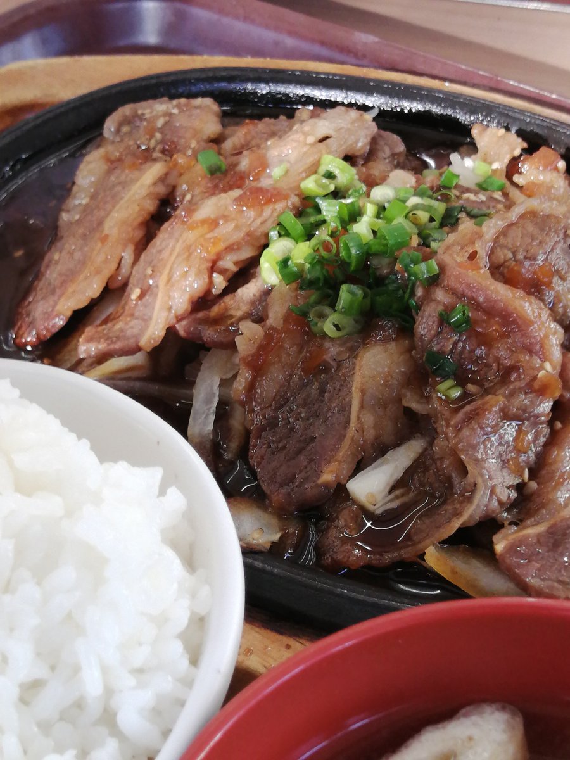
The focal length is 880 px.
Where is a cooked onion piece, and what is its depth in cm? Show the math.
Location: (209, 396)
Edges: (198, 453), (221, 348)
Apparent span = √((221 − 198)² + (453 − 348)²) = 107 px
Real span ≈ 3.5 cm
Depth = focal length × real span ÷ apparent span = 880 × 3.5 ÷ 107 = 28.8 cm
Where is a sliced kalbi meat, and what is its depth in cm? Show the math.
Location: (490, 375)
Edges: (467, 227), (506, 505)
Apparent span = √((506 − 467)² + (505 − 227)²) = 281 px
Real span ≈ 7.6 cm
Depth = focal length × real span ÷ apparent span = 880 × 7.6 ÷ 281 = 23.8 cm
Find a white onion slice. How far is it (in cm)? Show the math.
Location: (384, 475)
Edges: (358, 504), (422, 437)
Apparent span = √((422 − 358)² + (504 − 437)²) = 93 px
Real span ≈ 2.7 cm
Depth = focal length × real span ÷ apparent span = 880 × 2.7 ÷ 93 = 25.5 cm
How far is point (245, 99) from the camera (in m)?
0.377
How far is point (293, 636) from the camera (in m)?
0.245
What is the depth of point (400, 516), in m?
0.254
